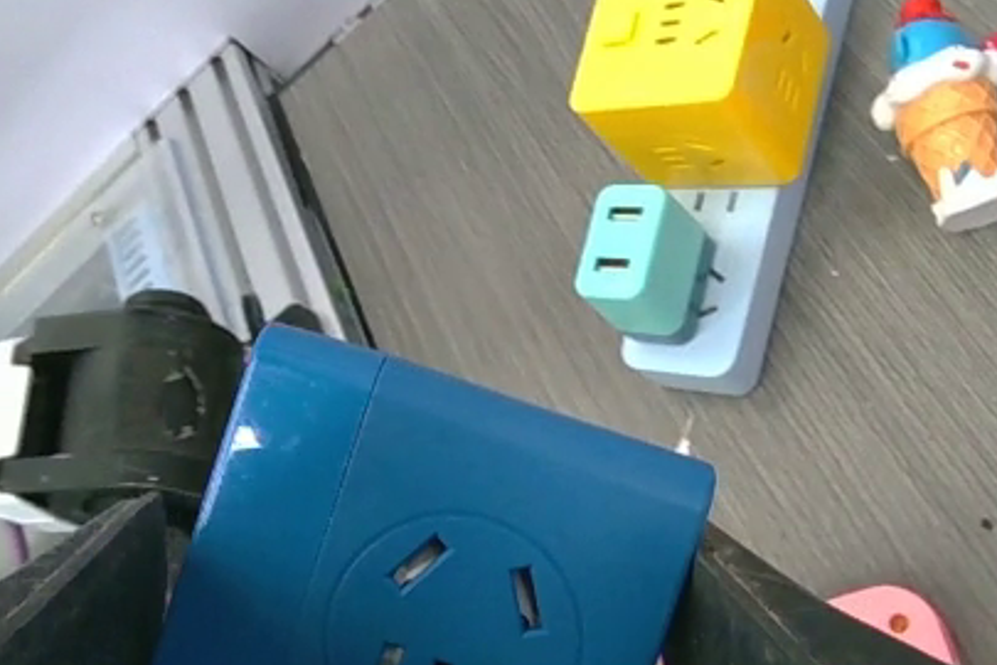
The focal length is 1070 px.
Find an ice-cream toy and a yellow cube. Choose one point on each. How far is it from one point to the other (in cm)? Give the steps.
Ice-cream toy: pixel (939, 104), depth ≈ 33.4 cm
Yellow cube: pixel (707, 60), depth ≈ 32.5 cm
Difference in the image plane ≈ 7.6 cm
Depth difference = 33.4 - 32.5 = 0.9 cm
Total distance = sqrt(difference in the image plane^2 + depth difference^2) = sqrt(7.6^2 + 0.9^2) = 7.7 cm
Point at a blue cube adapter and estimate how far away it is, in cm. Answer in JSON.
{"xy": [446, 540], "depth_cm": 12.5}
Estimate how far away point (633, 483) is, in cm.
12.5
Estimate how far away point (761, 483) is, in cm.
36.6
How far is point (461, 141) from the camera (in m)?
0.502
